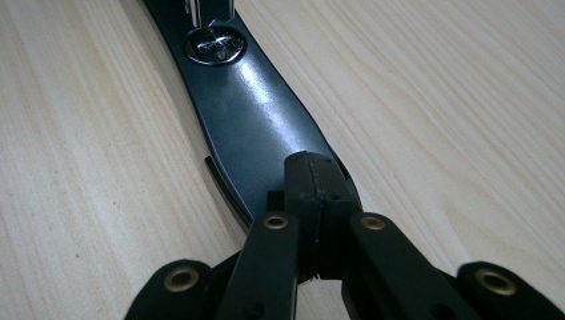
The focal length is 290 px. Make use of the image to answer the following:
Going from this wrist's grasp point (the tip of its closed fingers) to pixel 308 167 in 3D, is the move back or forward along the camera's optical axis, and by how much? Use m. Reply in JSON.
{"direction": "back", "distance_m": 0.020}

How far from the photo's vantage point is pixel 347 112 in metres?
0.149

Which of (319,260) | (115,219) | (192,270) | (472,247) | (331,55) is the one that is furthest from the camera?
(331,55)

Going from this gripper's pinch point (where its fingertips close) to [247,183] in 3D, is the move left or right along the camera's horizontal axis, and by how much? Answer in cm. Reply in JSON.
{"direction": "left", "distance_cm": 2.0}

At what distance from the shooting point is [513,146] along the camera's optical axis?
0.520 ft

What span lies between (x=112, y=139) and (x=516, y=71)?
23.3cm

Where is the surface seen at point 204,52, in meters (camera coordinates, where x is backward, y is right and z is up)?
(-0.130, -0.035, 0.049)

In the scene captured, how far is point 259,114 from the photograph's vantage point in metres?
0.124

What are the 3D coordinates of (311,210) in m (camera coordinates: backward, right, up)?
(-0.078, 0.008, -0.013)

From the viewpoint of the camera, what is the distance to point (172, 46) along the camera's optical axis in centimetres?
13.0

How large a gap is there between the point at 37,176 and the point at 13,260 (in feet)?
0.102

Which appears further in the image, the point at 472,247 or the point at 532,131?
the point at 532,131

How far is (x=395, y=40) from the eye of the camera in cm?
17.4

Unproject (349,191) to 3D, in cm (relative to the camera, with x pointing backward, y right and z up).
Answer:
(-8.2, 1.9, -0.9)

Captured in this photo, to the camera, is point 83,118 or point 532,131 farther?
point 532,131

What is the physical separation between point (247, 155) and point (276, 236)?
0.039 m

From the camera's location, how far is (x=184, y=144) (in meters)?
0.127

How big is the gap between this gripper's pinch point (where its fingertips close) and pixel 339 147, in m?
0.037

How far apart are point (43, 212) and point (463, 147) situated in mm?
193

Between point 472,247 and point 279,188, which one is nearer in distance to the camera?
point 279,188

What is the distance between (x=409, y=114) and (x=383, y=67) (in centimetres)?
3.2

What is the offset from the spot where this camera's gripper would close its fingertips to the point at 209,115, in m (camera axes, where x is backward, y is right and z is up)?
(-0.009, -0.039, 0.027)

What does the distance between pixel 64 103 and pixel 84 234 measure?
0.195 feet

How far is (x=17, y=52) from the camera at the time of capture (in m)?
0.131

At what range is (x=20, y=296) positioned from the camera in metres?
0.098

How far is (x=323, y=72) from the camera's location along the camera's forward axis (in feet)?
0.511

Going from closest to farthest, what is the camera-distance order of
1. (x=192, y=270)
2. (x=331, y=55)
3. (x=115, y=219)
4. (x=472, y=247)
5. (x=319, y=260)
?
(x=192, y=270) → (x=319, y=260) → (x=115, y=219) → (x=472, y=247) → (x=331, y=55)
